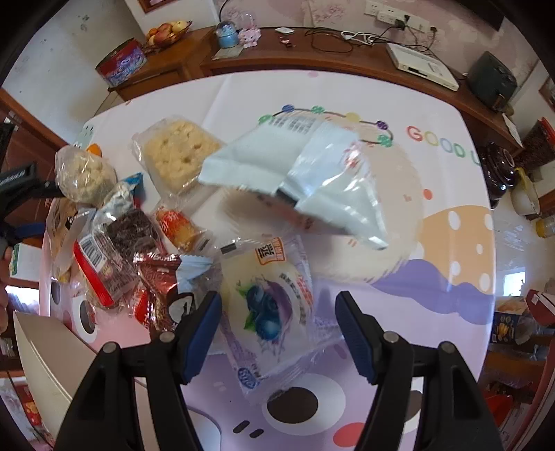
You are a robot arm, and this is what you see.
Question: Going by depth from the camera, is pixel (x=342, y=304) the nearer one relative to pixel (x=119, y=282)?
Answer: yes

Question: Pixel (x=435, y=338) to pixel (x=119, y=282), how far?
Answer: roughly 263mm

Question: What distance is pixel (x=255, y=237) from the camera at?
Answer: About 158mm.

